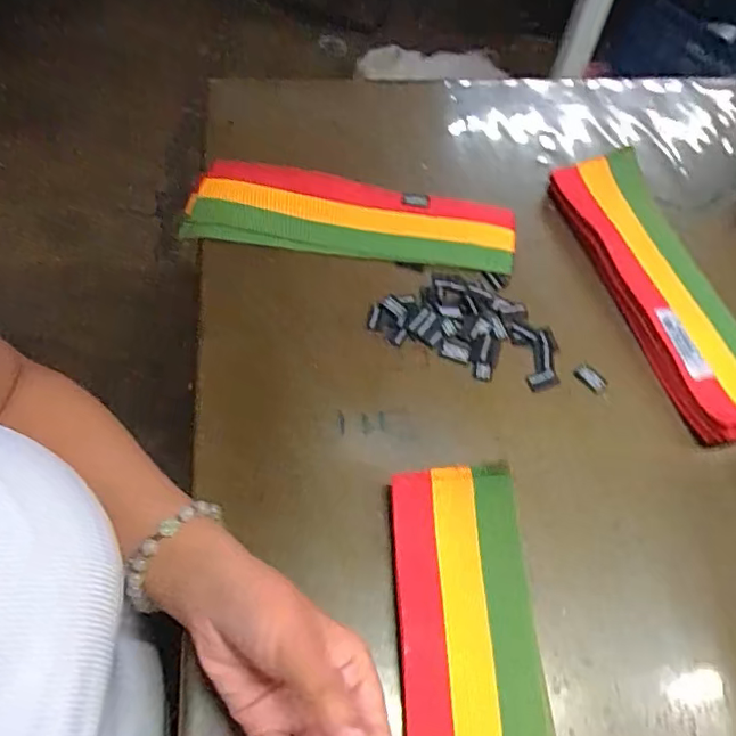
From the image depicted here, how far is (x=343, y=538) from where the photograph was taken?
0.42 meters

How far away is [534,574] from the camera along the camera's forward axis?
0.42 meters

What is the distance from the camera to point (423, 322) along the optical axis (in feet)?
1.69

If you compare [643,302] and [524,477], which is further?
[643,302]

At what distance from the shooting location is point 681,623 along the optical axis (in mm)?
407

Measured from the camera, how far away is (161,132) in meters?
0.57

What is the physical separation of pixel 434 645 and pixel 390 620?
0.03 metres

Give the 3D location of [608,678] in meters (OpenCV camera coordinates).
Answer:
(0.144, 0.186, 0.385)

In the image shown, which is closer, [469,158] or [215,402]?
[215,402]

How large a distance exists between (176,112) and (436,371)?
0.34m

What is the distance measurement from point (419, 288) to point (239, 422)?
0.19 metres

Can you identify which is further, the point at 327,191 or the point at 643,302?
the point at 327,191

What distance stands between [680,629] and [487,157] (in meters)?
0.52

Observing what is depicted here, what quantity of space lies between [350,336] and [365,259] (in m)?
0.08

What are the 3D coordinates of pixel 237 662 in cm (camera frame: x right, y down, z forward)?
(-6.3, 14.3, 31.2)

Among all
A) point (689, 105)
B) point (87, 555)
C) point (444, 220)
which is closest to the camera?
point (87, 555)

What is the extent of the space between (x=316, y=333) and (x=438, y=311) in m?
0.10

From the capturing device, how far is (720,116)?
667 mm

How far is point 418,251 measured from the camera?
56.5 cm

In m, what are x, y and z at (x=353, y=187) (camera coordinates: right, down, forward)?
(-0.013, -0.164, 0.583)

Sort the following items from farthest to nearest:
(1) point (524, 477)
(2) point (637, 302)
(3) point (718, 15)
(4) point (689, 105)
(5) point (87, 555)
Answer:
(3) point (718, 15)
(4) point (689, 105)
(2) point (637, 302)
(1) point (524, 477)
(5) point (87, 555)

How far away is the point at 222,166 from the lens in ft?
1.93

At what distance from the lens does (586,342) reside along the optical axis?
51.5 cm
